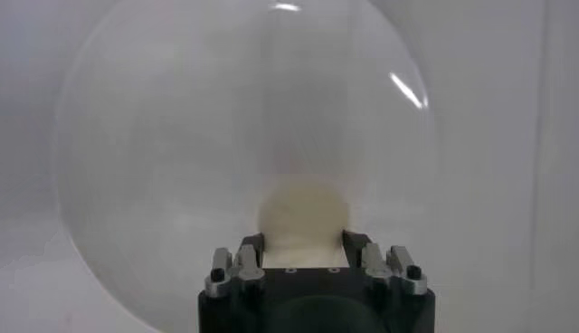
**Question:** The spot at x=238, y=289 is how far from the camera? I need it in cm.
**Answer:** 14.8 cm.

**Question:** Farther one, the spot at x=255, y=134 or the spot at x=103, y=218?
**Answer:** It would be the spot at x=255, y=134.

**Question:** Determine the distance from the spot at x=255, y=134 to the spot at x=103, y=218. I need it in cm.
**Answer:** Around 13.1 cm, point to point.

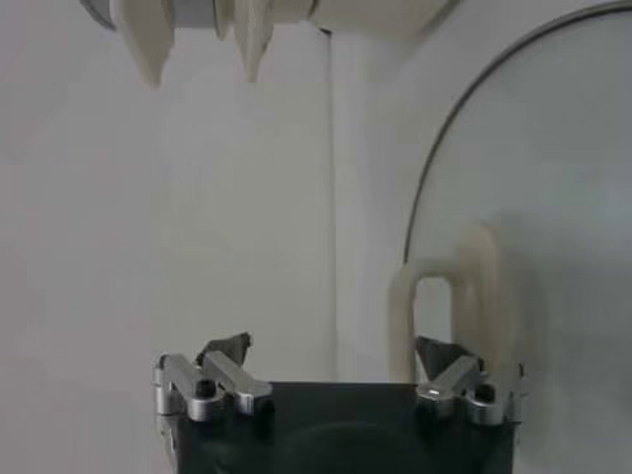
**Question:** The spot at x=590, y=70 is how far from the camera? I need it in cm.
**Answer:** 17.1 cm.

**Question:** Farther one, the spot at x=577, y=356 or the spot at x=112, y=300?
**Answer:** It would be the spot at x=112, y=300.

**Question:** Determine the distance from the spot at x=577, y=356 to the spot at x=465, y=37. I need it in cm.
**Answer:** Around 18.6 cm, point to point.

